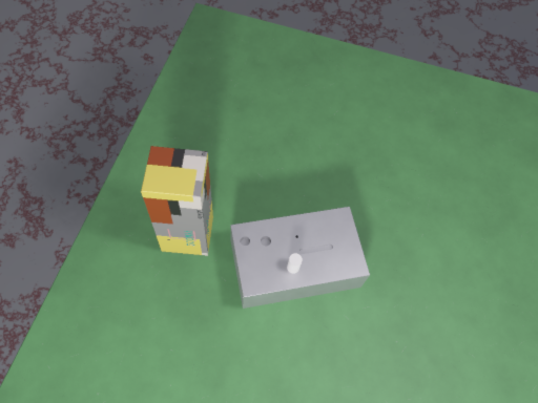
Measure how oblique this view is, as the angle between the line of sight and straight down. 27°
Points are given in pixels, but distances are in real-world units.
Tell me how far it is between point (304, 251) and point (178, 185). 9 in
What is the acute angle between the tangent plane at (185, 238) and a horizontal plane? 90°
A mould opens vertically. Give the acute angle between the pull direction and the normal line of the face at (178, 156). 0°
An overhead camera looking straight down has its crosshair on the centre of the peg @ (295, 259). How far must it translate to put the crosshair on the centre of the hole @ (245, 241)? 3 in
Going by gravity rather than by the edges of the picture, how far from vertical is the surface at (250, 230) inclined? 90°
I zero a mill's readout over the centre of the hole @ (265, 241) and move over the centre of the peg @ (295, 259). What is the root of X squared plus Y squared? 2 in
